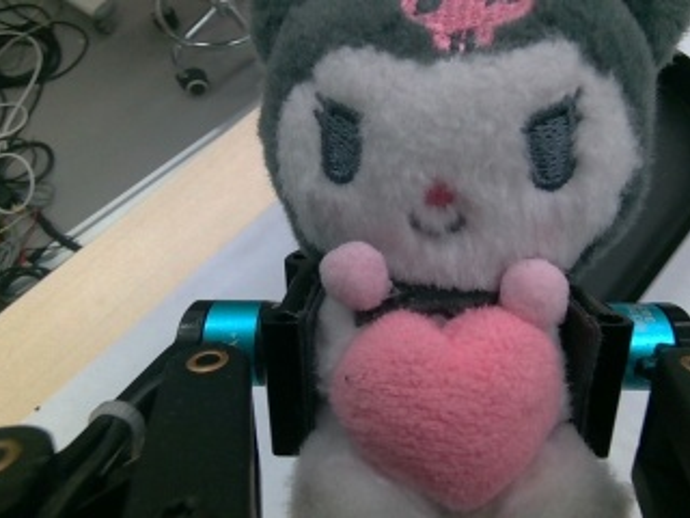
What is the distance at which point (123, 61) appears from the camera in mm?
1217

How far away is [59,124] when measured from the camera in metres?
1.174

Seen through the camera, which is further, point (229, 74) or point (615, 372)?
point (229, 74)

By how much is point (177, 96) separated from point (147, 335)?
100.3cm

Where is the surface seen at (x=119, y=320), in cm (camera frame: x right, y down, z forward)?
(-15.3, 4.2, 33.1)

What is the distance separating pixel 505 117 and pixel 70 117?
1.352m

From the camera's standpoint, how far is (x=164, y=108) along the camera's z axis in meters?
1.155

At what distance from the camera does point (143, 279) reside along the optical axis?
0.340 m

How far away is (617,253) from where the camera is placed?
28.9 centimetres

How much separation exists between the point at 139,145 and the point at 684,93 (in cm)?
109.8

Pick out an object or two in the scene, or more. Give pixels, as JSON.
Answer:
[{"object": "plush toy", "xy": [440, 162]}]

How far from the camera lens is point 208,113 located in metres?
1.137

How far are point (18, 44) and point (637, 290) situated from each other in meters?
1.529

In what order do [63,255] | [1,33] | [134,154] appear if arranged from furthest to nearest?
1. [1,33]
2. [134,154]
3. [63,255]

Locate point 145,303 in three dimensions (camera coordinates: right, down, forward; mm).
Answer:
(-137, 30, 333)

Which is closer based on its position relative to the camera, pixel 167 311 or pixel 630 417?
pixel 630 417

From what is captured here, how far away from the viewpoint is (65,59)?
4.056 feet

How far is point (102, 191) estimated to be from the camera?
1.098m
